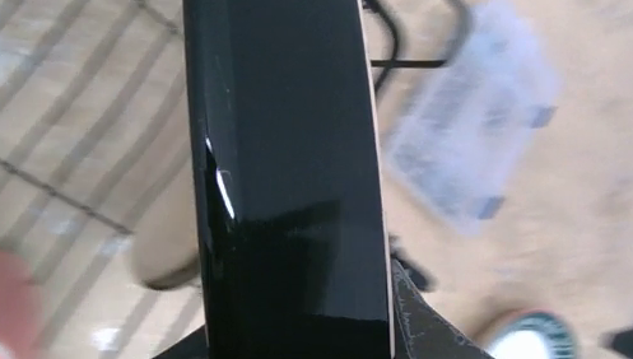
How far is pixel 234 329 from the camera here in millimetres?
63

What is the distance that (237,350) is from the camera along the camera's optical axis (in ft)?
0.206

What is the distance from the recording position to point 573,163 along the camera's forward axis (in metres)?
0.671

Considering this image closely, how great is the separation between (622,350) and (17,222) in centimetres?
46.5

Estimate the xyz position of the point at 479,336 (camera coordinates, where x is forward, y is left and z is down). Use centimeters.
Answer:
(62.8, -19.1, 18.4)

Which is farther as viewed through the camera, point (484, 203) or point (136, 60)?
point (484, 203)

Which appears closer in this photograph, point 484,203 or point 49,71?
point 49,71

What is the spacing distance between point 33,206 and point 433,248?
14.50 inches

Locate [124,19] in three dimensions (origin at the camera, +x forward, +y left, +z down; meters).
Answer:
(0.391, 0.132, -0.110)

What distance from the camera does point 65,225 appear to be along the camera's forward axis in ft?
1.294

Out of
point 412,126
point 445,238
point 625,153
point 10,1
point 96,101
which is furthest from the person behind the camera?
point 625,153

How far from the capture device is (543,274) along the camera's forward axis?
673 millimetres

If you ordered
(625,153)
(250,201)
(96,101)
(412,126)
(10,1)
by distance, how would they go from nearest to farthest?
(250,201)
(10,1)
(96,101)
(412,126)
(625,153)

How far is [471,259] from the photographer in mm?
604

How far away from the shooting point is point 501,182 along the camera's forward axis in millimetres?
559

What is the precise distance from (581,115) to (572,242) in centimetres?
16.8

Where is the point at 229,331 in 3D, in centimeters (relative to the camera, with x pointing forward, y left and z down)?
(6.3, 1.0, 1.7)

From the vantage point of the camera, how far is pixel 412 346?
0.084 m

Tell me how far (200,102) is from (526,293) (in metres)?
0.675

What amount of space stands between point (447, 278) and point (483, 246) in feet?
0.196

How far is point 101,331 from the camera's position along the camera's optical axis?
0.419m

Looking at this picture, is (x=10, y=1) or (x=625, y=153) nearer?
(x=10, y=1)

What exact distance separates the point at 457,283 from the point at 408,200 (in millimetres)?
128
